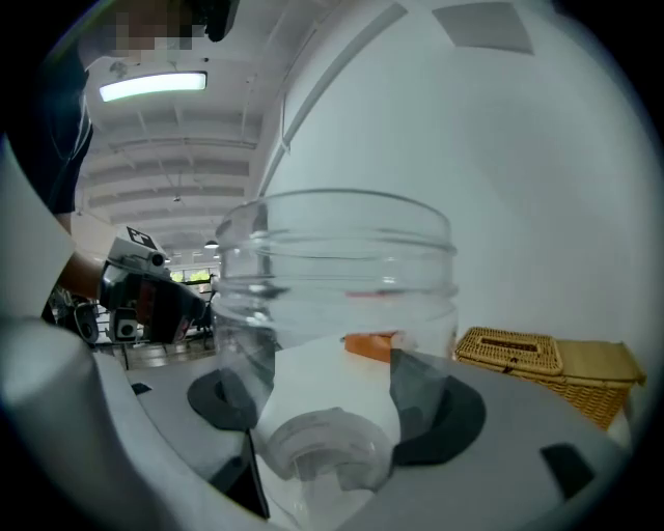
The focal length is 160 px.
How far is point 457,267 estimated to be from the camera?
313 millimetres

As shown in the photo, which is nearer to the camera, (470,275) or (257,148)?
(470,275)

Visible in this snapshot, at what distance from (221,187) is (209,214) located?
3.528 ft

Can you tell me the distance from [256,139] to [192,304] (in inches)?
127.50

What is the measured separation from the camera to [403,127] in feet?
1.208

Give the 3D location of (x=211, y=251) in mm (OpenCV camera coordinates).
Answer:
(-4232, -502, 4648)

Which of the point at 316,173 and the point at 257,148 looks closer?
the point at 316,173

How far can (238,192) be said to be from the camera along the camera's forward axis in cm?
387.1

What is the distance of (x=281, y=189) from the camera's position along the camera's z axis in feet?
4.391

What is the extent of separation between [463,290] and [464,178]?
0.263m

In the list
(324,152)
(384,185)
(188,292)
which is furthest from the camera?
(324,152)

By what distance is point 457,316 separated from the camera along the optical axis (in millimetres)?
313

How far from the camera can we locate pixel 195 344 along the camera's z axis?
6.611 ft

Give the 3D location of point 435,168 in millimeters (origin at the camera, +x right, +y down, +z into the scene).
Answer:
(267, -254, 325)

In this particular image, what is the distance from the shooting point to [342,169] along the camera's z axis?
620 mm

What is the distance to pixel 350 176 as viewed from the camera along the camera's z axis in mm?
590

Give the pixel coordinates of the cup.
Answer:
(337, 310)

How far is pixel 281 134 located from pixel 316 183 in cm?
80.8
